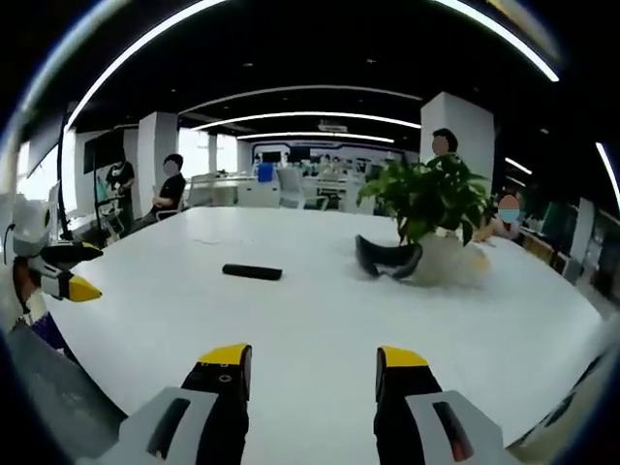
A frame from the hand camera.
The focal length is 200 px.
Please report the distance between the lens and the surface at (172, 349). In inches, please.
9.5

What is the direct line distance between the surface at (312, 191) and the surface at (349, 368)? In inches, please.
117.3

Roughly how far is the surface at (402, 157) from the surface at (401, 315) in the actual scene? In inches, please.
217.2

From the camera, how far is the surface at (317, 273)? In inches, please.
19.7

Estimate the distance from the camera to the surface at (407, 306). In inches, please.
15.0

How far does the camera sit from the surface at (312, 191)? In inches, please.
119.4

